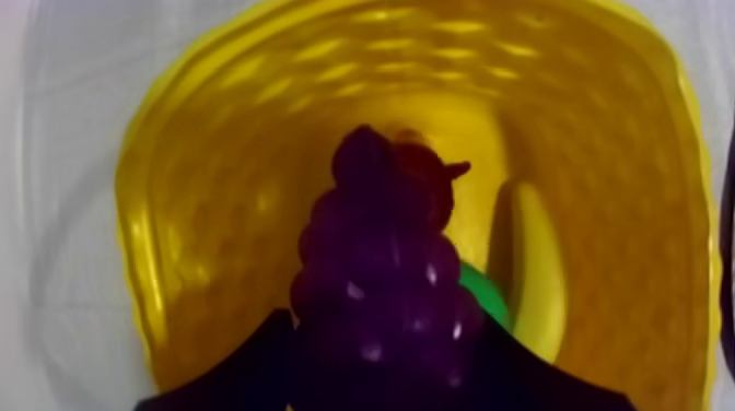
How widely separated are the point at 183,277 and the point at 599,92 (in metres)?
0.182

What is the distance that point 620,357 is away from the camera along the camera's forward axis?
15.2cm

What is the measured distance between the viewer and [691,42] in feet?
0.610

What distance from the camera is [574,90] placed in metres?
0.150

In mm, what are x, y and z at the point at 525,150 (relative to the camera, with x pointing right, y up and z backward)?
(78, 29, -197)

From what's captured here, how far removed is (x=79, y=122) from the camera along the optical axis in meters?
0.265

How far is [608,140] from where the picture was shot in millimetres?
147

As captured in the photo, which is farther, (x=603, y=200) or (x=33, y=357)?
(x=33, y=357)

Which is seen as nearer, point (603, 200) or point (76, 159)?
point (603, 200)

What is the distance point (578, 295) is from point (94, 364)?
0.346 metres

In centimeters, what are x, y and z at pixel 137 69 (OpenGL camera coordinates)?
(-16.2, 9.8, -25.4)

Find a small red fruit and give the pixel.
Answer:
[426,175]

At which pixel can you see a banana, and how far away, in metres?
(536, 273), 0.194 metres

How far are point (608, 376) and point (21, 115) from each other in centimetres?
46.2

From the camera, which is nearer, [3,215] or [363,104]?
[363,104]

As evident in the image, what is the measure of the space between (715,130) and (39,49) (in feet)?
1.687

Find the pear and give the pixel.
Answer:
[482,297]

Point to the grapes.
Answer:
(384, 262)

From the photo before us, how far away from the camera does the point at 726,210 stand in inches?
7.38

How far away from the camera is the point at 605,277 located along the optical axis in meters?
0.164

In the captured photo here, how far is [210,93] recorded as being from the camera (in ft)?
0.502
